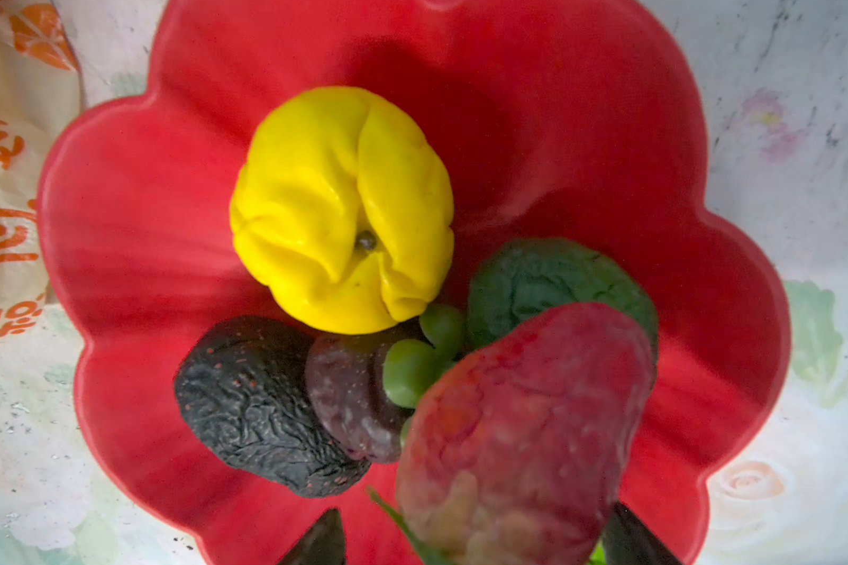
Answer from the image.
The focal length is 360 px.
- lateral offset of the red strawberry from the gripper fingers?
- right by 1.0cm
- For alignment with the red flower-shaped plate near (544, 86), how should the TCP move across and up or down in its own frame?
- right by 2.4cm; up by 9.8cm
- camera image wise should i go up or down to be aiming at the red strawberry
- up
- how far do I still have to push forward to be even with the red flower-shaped plate
- 6.3cm
